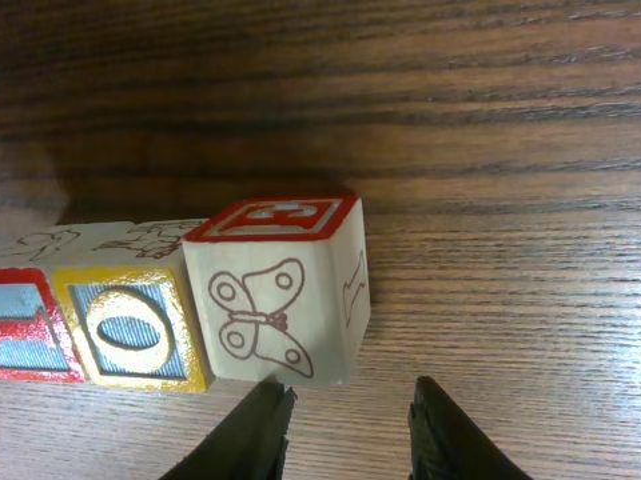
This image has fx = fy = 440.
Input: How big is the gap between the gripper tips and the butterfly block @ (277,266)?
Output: Approximately 1.5 in
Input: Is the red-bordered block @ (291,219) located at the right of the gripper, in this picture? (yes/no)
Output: No
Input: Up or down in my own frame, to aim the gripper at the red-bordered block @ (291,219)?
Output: Up
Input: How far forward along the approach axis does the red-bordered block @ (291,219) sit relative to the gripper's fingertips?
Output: Approximately 0.3 in
